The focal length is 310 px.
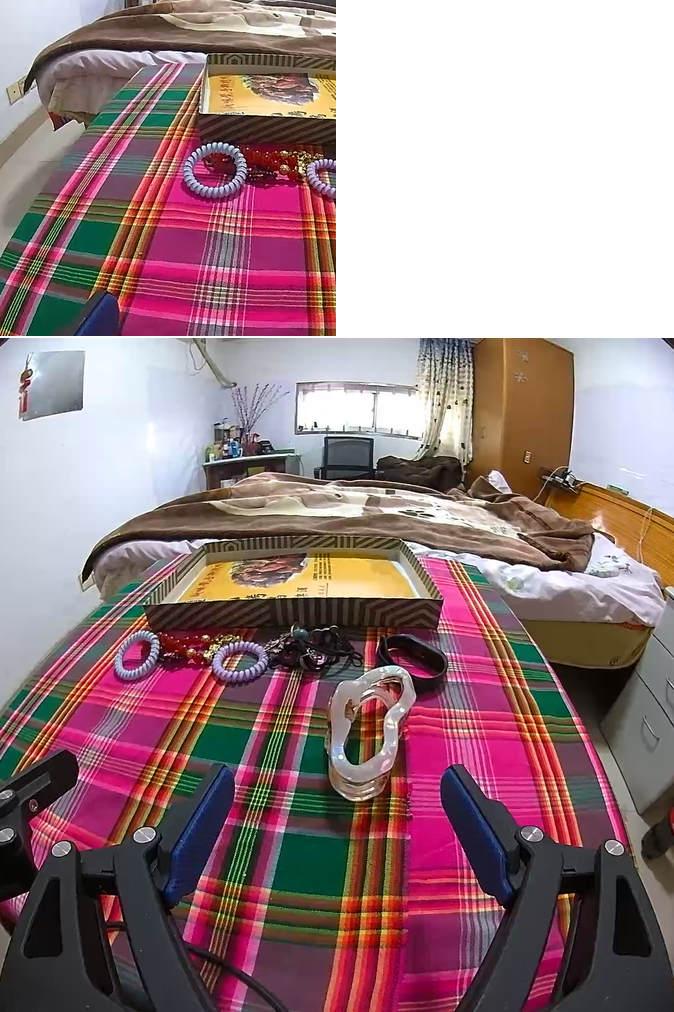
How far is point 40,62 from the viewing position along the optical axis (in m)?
0.820

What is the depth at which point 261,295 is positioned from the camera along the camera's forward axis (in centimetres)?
17.2

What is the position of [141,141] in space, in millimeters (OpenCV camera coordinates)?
(-30, -30, 338)

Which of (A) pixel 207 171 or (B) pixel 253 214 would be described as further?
(A) pixel 207 171

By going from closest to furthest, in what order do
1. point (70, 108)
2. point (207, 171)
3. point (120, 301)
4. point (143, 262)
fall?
point (120, 301), point (143, 262), point (207, 171), point (70, 108)

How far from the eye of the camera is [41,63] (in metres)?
0.820

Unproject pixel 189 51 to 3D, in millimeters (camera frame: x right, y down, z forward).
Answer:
(43, -307, 765)

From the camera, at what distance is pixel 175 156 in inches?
12.11

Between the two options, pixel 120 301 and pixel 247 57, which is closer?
pixel 120 301

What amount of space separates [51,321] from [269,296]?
0.478 ft

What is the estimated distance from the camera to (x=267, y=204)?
237mm

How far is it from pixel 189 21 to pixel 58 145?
0.834m

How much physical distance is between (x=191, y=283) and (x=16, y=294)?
134 millimetres

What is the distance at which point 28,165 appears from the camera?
1.326 metres

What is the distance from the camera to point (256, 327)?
0.155 metres

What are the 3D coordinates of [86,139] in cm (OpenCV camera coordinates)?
(-9.9, -3.5, 35.7)

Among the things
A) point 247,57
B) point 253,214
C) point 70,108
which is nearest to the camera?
point 253,214

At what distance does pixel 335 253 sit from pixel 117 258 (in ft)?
0.517

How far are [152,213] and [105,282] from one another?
0.070 m

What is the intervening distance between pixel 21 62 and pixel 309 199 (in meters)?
1.619

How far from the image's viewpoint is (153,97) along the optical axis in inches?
17.20

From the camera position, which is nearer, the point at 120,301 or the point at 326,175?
the point at 120,301

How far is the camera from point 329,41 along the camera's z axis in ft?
2.837
